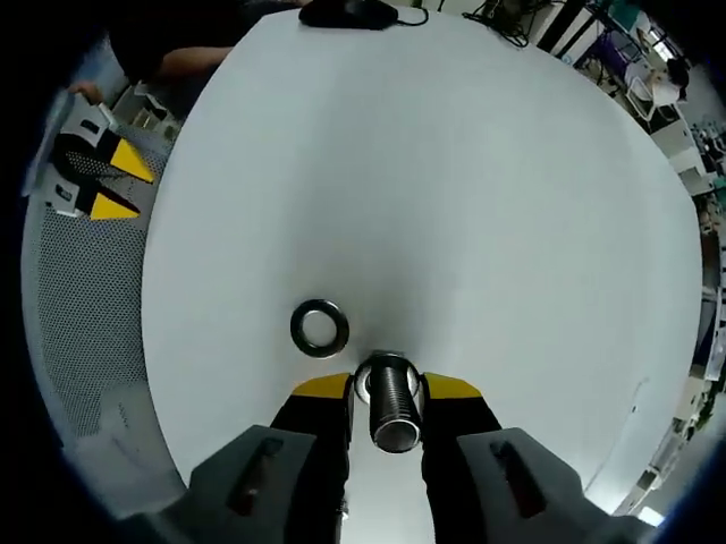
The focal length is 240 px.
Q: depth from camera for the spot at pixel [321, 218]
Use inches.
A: 5.5 in
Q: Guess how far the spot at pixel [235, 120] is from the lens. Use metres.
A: 0.144 m
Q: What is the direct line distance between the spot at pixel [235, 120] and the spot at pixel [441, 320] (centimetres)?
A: 22.0 cm
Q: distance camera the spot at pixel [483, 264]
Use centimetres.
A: 14.1 cm
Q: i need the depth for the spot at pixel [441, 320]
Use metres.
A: 0.138 m
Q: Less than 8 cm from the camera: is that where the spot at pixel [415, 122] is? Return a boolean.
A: False
